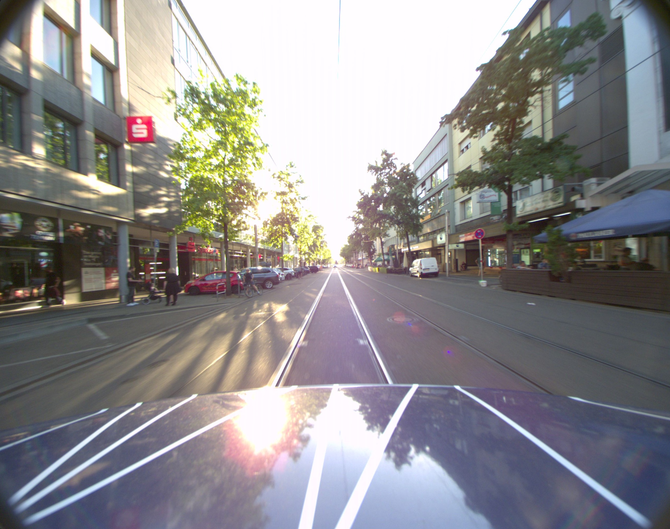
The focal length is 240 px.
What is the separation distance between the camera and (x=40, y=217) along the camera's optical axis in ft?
30.2

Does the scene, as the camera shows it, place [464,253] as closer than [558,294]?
No

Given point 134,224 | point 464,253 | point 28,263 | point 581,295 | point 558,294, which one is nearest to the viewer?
point 581,295

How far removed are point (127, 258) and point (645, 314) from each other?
18826 millimetres

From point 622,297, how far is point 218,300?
16095mm

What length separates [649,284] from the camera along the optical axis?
5.88 meters

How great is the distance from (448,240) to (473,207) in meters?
4.59

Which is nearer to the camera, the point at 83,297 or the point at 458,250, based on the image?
the point at 83,297

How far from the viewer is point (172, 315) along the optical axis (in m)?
9.13

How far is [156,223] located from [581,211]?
70.1 feet

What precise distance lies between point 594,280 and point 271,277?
17.0 m

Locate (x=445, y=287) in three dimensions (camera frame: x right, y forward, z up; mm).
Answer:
(6609, 14217, -1204)

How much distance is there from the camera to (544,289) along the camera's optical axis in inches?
349

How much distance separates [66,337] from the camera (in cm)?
634

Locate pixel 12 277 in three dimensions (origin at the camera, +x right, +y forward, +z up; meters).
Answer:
(-15.31, 11.11, -0.49)

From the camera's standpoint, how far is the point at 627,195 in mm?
10230

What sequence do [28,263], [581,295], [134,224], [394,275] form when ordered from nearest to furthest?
1. [581,295]
2. [134,224]
3. [28,263]
4. [394,275]

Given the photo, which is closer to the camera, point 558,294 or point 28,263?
point 558,294

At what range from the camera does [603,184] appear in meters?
10.6

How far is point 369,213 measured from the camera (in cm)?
2749

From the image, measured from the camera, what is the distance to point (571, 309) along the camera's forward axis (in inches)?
281

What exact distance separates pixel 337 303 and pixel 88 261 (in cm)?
1340

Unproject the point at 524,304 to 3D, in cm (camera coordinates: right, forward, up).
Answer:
(641, 803, -128)
